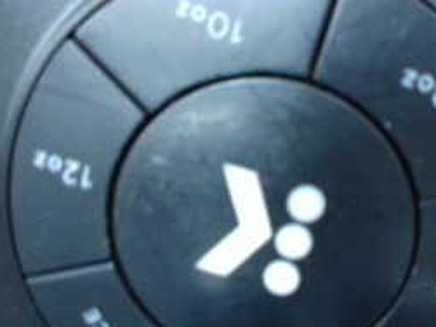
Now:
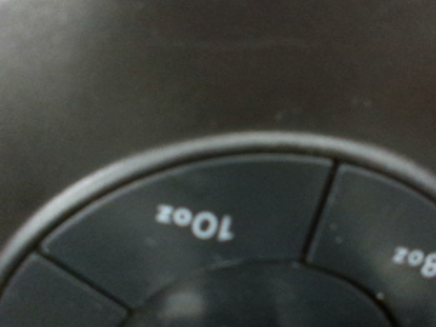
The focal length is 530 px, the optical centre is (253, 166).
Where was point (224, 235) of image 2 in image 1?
[236, 39]
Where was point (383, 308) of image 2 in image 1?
[391, 142]
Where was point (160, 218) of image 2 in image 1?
[179, 12]
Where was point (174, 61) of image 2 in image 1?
out of view
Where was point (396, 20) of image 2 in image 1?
out of view
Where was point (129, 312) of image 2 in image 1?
[145, 115]
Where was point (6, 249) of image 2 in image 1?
[46, 36]
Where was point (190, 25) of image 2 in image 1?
out of view
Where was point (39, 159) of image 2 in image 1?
out of view
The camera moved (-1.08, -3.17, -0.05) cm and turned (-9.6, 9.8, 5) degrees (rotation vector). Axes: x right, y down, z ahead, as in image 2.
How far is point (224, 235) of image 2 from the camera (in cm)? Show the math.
In image 1: (236, 39)
Lens distortion: small
With the camera's turn undone = (236, 39) rotated by (9.6, -9.8, -5) degrees = (124, -58)
Shift in y = -58 − 235 = -293 px
Pixels from centre = -58 − 166 = -224 px
Depth = (focal length × move down − pixels from centre × move ahead) ÷ shift = (530 × (-3.17) − (-224) × (-0.05)) ÷ (-293) = (-1680.1 − 11.2) ÷ (-293) = -1691.3 ÷ (-293) = 5.8 cm
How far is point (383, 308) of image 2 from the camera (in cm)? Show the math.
In image 1: (391, 142)
Lens distortion: small
With the camera's turn undone = (391, 142) rotated by (9.6, -9.8, -5) degrees = (293, 45)
Shift in y = 45 − 308 = -263 px
Pixels from centre = 45 − 166 = -121 px
Depth = (focal length × move down − pixels from centre × move ahead) ÷ shift = (530 × (-3.17) − (-121) × (-0.05)) ÷ (-263) = (-1680.1 − 6.05) ÷ (-263) = -1686.15 ÷ (-263) = 6.4 cm
